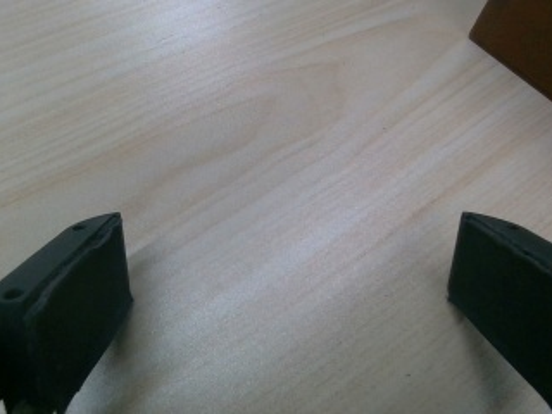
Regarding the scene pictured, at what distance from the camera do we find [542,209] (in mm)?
120

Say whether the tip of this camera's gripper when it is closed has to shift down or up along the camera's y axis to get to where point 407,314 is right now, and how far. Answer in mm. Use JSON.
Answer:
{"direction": "down", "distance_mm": 22}

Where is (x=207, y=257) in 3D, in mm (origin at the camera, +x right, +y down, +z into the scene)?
(-20, 15, 107)

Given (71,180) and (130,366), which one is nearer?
(130,366)

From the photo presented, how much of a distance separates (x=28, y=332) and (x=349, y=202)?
0.090 metres

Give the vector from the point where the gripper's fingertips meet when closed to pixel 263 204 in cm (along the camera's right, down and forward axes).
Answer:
(-0.6, -0.8, 0.2)

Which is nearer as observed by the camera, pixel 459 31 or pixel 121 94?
pixel 121 94

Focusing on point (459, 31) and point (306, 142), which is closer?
point (306, 142)

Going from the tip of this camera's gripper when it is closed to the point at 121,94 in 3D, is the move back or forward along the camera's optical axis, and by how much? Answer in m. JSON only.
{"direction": "forward", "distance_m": 0.021}

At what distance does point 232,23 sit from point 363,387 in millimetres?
141

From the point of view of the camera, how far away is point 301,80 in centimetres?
14.1

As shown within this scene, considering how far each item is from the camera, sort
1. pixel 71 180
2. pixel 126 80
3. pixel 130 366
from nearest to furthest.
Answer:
1. pixel 130 366
2. pixel 71 180
3. pixel 126 80

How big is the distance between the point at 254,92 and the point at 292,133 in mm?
23

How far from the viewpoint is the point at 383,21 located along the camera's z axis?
0.519ft

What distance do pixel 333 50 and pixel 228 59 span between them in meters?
0.042

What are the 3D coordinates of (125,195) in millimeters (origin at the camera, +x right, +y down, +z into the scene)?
(-48, -4, 115)

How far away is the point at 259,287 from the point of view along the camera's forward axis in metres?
0.104

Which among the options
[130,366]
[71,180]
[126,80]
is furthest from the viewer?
[126,80]

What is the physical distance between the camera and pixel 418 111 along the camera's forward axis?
0.137 m

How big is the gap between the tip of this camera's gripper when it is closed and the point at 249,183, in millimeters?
19

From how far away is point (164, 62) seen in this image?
0.143 m

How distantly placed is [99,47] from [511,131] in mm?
157

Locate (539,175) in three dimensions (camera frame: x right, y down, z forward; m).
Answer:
(0.085, -0.010, 0.126)

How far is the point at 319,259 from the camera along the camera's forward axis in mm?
109

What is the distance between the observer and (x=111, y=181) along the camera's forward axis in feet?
0.385

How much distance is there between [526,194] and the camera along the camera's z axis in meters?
0.123

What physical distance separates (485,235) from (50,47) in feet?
0.535
